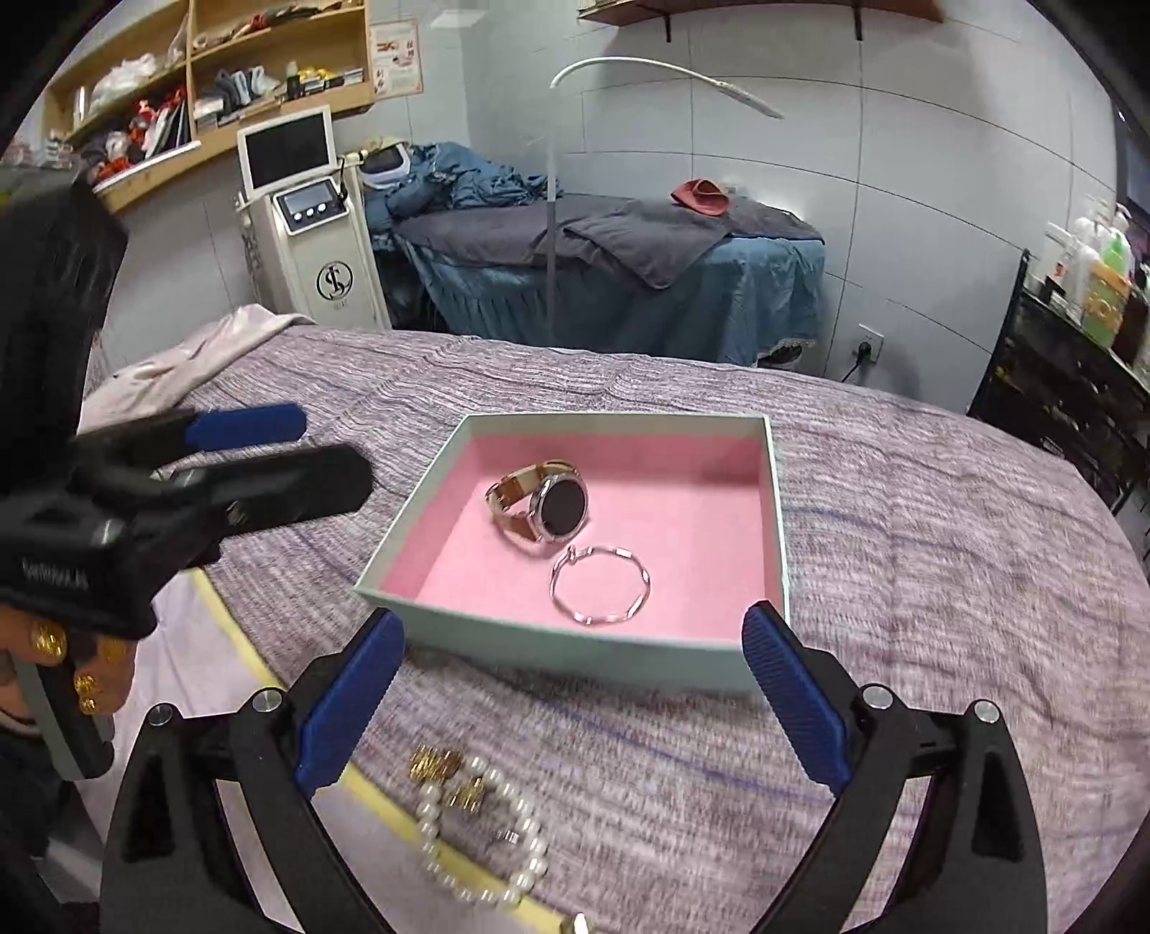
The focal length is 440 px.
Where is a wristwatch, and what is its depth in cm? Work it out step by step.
Position in the image: (557, 510)
Edge pixels: (499, 524), (585, 487)
Size in pixels = sqrt((585 - 499)^2 + (524 - 487)^2) = 94 px
True size: about 5.5 cm
Depth = focal length * true size / size in pixels = 440 * 5.5 / 94 = 25.7 cm
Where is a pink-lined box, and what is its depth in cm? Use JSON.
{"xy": [681, 491], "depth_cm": 27.5}
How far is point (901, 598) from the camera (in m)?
0.18
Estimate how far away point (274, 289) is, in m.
1.13
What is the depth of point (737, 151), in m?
1.00
